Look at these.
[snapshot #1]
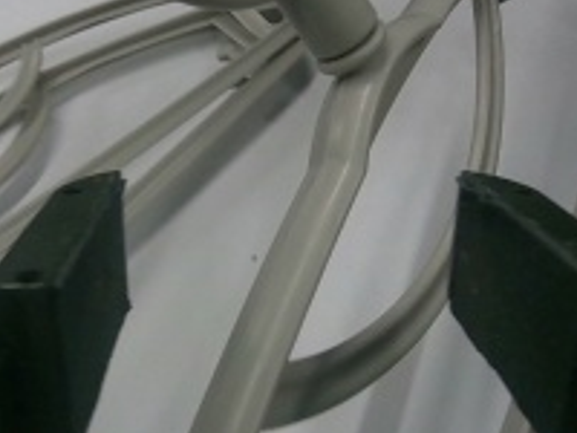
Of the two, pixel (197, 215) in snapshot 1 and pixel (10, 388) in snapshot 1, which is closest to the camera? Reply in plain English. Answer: Of pixel (197, 215) in snapshot 1 and pixel (10, 388) in snapshot 1, the camera is closer to pixel (10, 388) in snapshot 1.
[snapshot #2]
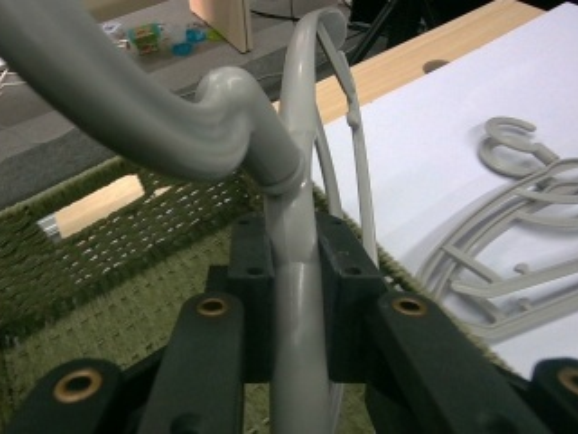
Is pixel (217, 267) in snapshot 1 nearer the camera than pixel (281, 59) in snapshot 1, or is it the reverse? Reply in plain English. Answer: Checking pixel (217, 267) in snapshot 1 against pixel (281, 59) in snapshot 1, the one with less depth is pixel (217, 267) in snapshot 1.
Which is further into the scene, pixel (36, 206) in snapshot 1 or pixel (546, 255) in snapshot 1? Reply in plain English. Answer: For pixel (36, 206) in snapshot 1 versus pixel (546, 255) in snapshot 1, the deeper object is pixel (36, 206) in snapshot 1.
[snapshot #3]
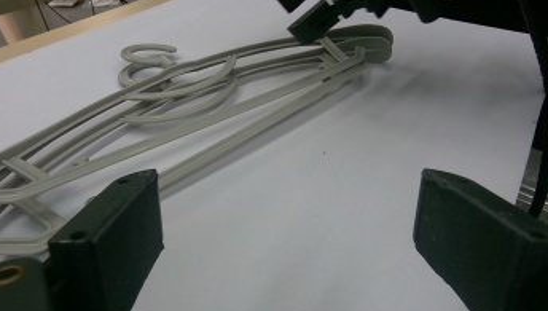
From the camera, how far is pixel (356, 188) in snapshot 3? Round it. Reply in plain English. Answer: The z-distance from the camera to pixel (356, 188) in snapshot 3 is 0.26 meters.
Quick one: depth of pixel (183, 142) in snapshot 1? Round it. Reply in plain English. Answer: By my estimate, pixel (183, 142) in snapshot 1 is 0.28 meters from the camera.
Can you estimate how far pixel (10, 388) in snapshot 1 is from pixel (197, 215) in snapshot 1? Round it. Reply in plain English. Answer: The straight-line distance between pixel (197, 215) in snapshot 1 and pixel (10, 388) in snapshot 1 is 0.19 meters.
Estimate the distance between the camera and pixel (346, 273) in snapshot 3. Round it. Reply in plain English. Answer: The depth of pixel (346, 273) in snapshot 3 is 0.20 meters.
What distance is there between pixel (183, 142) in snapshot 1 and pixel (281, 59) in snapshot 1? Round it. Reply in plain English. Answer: The actual distance between pixel (183, 142) in snapshot 1 and pixel (281, 59) in snapshot 1 is close to 0.08 meters.
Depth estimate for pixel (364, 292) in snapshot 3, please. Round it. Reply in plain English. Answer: The distance from the camera to pixel (364, 292) in snapshot 3 is 0.20 meters.
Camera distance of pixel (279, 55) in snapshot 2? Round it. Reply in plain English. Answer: The range from the camera to pixel (279, 55) in snapshot 2 is 1.79 meters.
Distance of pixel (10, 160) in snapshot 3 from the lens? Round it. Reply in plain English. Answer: The camera is separated from pixel (10, 160) in snapshot 3 by 0.23 meters.
